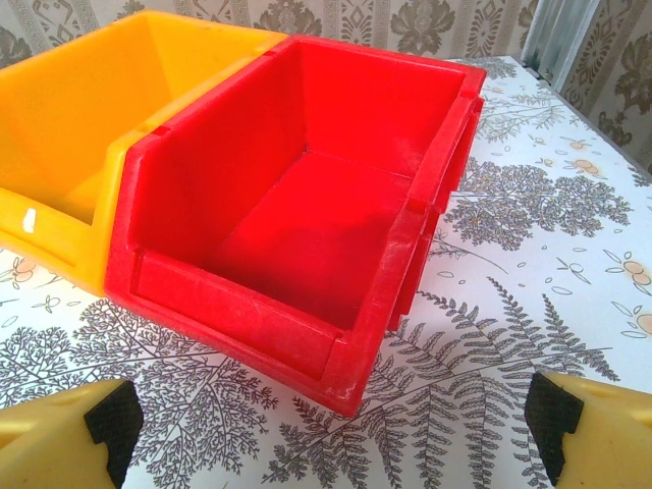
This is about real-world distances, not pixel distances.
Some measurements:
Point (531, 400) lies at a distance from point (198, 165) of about 16.5 cm.
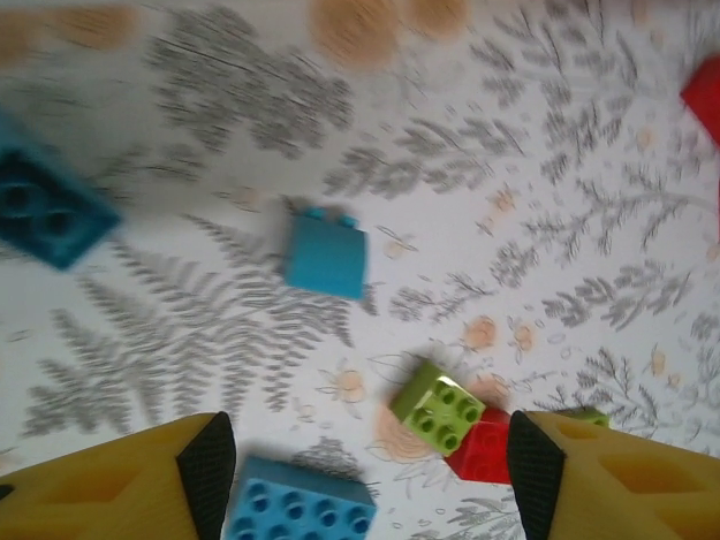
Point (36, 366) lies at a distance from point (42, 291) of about 3.1 cm.
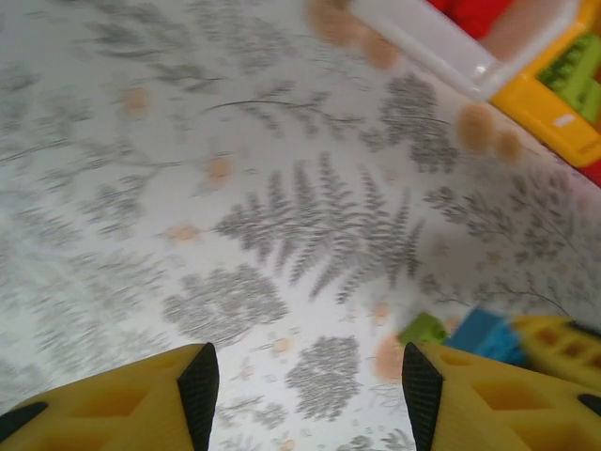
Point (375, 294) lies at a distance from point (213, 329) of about 11.8 cm.
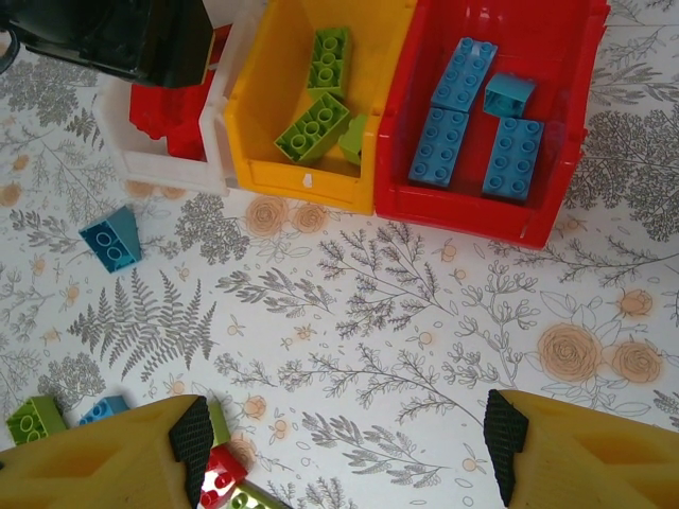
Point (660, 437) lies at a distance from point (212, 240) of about 35.7 cm.
